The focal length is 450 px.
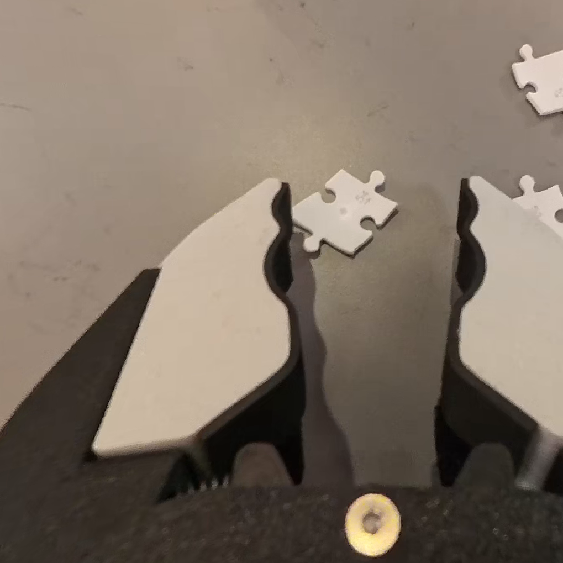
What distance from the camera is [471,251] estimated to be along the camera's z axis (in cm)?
9.2

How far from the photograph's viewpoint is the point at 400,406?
0.15 m

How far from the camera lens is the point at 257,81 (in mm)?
178

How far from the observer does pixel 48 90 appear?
19.0 cm

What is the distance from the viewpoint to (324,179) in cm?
16.6

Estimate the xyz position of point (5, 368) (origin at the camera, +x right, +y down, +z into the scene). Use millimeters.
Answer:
(-81, 24, 169)

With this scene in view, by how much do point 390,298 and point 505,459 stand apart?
0.10 metres

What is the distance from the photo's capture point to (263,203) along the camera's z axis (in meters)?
0.11

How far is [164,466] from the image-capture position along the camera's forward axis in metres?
0.07

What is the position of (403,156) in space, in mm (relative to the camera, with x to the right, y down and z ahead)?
(49, -50, 163)

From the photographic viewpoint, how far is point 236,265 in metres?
0.10

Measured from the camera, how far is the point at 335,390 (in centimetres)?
15.1

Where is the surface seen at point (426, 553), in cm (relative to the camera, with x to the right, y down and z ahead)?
(1.6, 2.8, 4.9)
